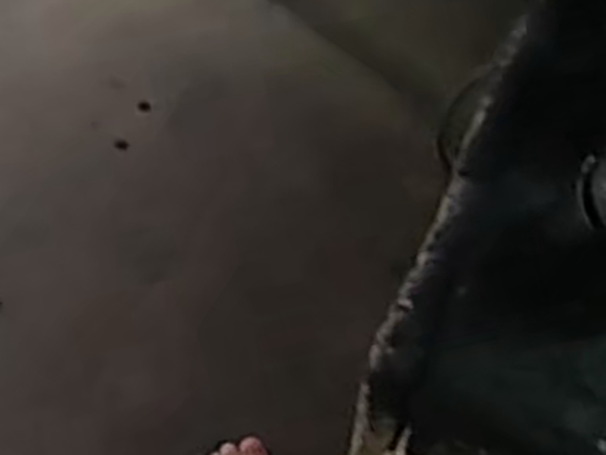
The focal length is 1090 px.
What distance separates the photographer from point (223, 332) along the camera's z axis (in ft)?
4.510

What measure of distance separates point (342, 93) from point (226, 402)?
1.539 ft

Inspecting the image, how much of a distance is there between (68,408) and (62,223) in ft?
0.820

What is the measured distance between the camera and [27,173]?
148.8 centimetres

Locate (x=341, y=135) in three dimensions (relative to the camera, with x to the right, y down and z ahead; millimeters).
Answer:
(52, -125, 1482)

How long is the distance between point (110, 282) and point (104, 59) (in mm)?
362

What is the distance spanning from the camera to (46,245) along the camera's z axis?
1434mm

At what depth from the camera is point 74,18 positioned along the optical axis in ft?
5.403

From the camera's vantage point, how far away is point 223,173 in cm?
149.8

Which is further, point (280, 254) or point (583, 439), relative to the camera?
point (280, 254)

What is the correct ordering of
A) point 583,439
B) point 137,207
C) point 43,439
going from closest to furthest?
1. point 583,439
2. point 43,439
3. point 137,207

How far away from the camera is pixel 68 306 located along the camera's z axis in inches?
55.38

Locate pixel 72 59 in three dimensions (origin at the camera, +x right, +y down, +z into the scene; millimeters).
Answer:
(-332, -243, 1601)

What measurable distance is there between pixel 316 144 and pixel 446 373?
1.109 meters

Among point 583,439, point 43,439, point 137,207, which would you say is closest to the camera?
point 583,439

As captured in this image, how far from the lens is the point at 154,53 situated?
1606mm

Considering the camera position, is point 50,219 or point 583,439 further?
point 50,219

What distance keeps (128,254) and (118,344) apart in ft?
0.427

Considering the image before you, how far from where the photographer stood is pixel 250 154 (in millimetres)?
1507

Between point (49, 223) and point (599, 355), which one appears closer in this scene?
point (599, 355)

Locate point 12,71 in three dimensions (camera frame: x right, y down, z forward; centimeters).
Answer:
(-41.5, -22.3, 158.9)

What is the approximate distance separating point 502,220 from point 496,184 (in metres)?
0.018

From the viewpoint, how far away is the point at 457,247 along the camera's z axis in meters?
0.415
